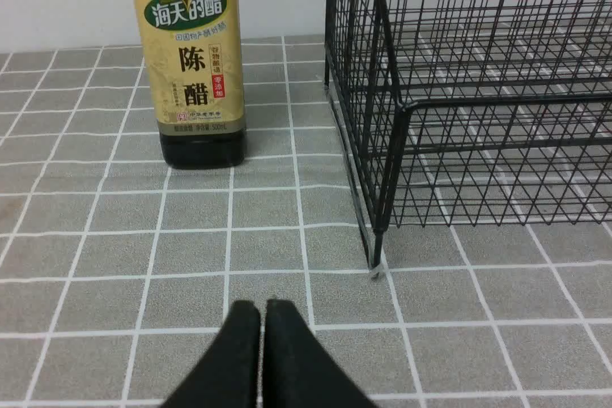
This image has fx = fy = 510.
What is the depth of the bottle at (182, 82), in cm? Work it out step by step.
Actual size: about 6.0 cm
Endpoints: (150, 85), (243, 79)
Size in the image = sqrt((243 - 150)^2 + (85 - 79)^2) = 93 px
Depth = focal length * actual size / size in the image = 510 * 6.0 / 93 = 32.9 cm
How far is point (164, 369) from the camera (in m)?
0.27
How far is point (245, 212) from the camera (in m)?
0.35
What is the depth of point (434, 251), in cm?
32.0
